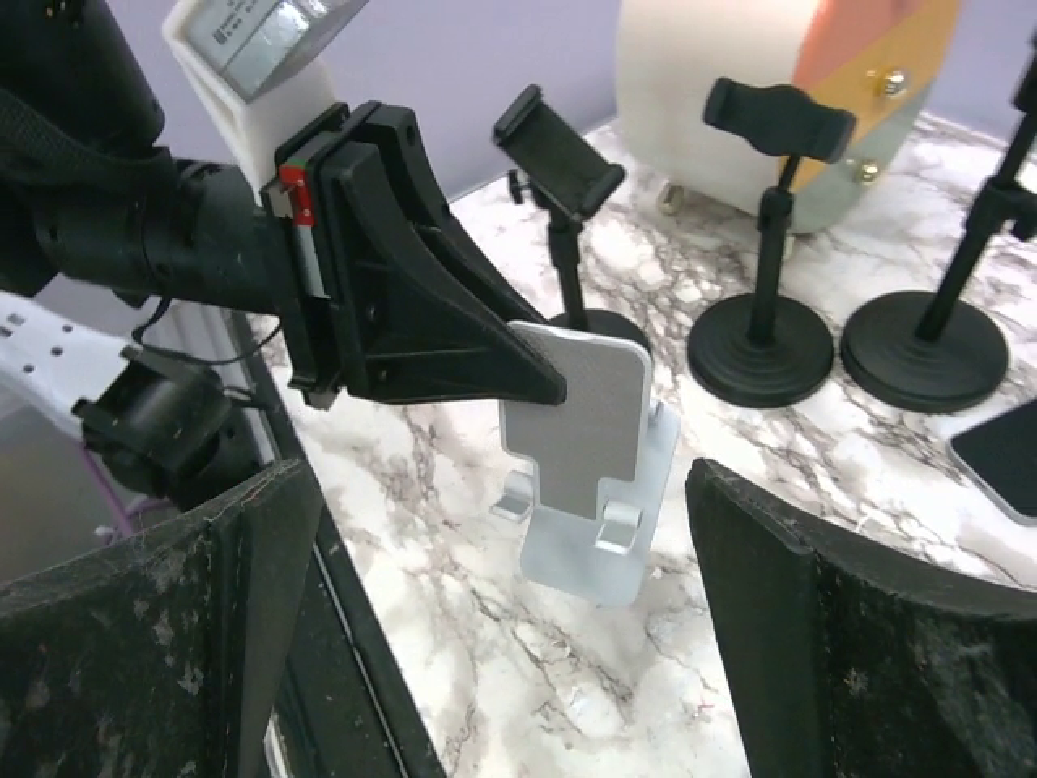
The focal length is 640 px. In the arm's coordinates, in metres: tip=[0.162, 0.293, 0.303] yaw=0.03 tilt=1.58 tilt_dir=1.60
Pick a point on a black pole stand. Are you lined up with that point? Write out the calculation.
Black pole stand: pixel (924, 352)
Going straight down, the gripper lands at: (604, 745)
Offset right in the image ≈ 0.258 m
Offset up in the image ≈ 0.236 m
Image right, in the arm's axes = (cos(yaw), sin(yaw)) = (cos(0.03), sin(0.03)) = (1.000, 0.030)
Image up, in the arm's axes = (-sin(yaw), cos(yaw)) = (-0.030, 1.000)
Move = offset right * image right + offset up * image up = 0.258 * (1.000, 0.030) + 0.236 * (-0.030, 1.000) = (0.251, 0.244) m
Goal = tip + move = (0.162, 0.293) + (0.251, 0.244) = (0.413, 0.537) m
Distance to move = sqrt(0.251^2 + 0.244^2) = 0.350 m
Lined up (within 0.02 m)? 0.350 >= 0.02, so no
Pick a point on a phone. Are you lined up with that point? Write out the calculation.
Phone: pixel (995, 449)
Going straight down, the gripper lands at: (604, 745)
Offset right in the image ≈ 0.276 m
Offset up in the image ≈ 0.158 m
Image right, in the arm's axes = (cos(yaw), sin(yaw)) = (cos(0.03), sin(0.03)) = (1.000, 0.030)
Image up, in the arm's axes = (-sin(yaw), cos(yaw)) = (-0.030, 1.000)
Move = offset right * image right + offset up * image up = 0.276 * (1.000, 0.030) + 0.158 * (-0.030, 1.000) = (0.271, 0.166) m
Goal = tip + move = (0.162, 0.293) + (0.271, 0.166) = (0.433, 0.459) m
Distance to move = sqrt(0.271^2 + 0.166^2) = 0.318 m
Lined up (within 0.02 m)? 0.318 >= 0.02, so no
